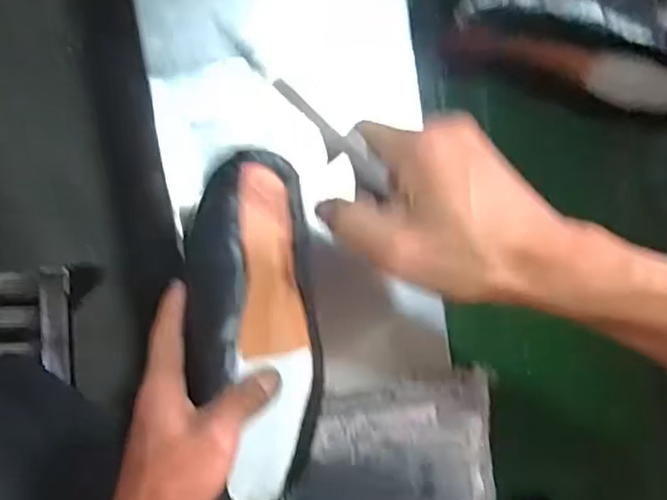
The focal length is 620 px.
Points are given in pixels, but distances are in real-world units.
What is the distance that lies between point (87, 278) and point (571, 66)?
0.946 metres

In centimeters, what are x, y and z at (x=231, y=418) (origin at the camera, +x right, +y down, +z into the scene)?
(-6.2, 10.1, 35.2)

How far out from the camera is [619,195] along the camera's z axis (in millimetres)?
633

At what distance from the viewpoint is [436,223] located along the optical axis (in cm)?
31.7

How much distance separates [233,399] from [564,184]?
1.330ft

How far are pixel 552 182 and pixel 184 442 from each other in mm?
439

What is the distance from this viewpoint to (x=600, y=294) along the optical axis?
12.24 inches

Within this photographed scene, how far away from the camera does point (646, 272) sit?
0.310 meters

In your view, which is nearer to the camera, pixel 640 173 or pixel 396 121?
pixel 396 121

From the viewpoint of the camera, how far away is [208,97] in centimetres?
54.0

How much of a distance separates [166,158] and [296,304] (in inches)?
7.68

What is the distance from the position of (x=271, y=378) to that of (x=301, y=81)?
0.281 m

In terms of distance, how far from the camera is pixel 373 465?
485 mm

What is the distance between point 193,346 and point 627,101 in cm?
41.8

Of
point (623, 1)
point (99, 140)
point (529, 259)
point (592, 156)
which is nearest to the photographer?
point (529, 259)

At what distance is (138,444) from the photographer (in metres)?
0.345

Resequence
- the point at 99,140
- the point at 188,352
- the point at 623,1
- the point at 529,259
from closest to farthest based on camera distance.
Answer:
the point at 529,259, the point at 188,352, the point at 623,1, the point at 99,140

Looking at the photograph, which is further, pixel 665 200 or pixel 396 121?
pixel 665 200

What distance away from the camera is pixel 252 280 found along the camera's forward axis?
1.345 feet

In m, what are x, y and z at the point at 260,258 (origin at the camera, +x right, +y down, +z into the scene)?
(-0.051, 0.008, 0.417)

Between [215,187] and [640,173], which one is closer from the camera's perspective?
[215,187]

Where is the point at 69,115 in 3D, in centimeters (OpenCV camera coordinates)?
(-52.3, -25.7, 120.8)

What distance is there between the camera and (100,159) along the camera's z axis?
1226mm
